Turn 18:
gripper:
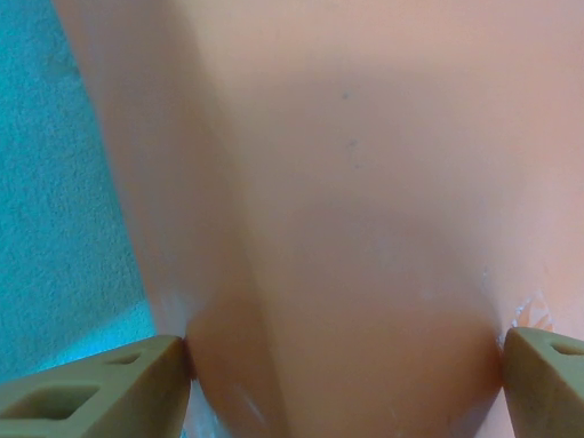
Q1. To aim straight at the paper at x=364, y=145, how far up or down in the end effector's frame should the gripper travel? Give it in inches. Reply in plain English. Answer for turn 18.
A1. Roughly 1.7 inches up.

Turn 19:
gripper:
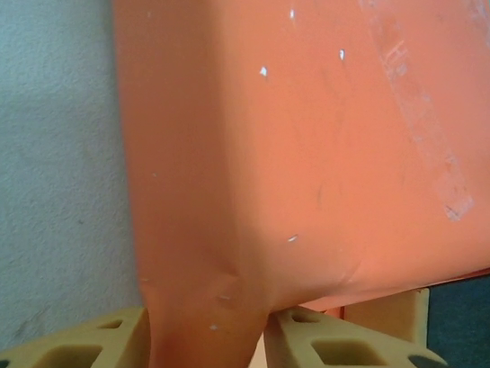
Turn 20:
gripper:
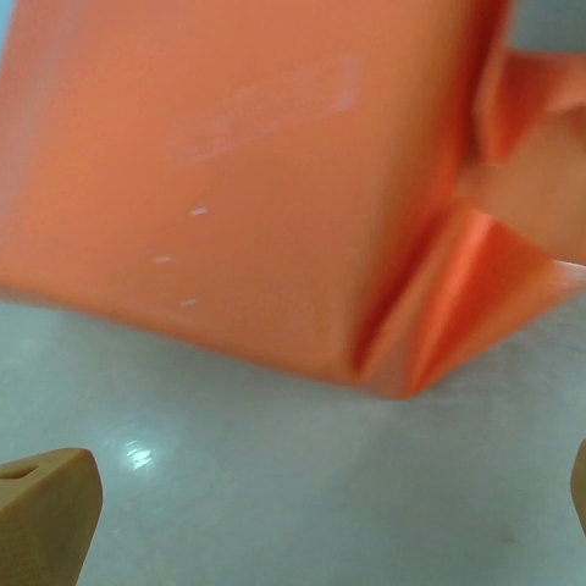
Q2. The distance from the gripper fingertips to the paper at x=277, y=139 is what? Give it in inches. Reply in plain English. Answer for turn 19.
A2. About 2.0 inches.

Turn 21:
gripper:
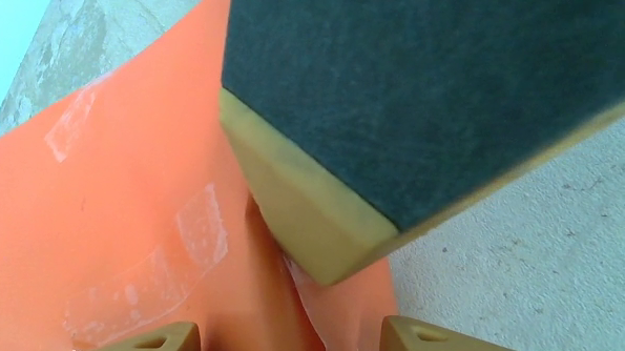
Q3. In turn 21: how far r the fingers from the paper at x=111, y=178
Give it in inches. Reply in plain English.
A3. The paper at x=111, y=178 is 2.9 inches away.

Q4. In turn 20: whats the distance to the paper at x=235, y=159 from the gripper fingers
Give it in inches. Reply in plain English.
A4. Estimated at 3.5 inches.

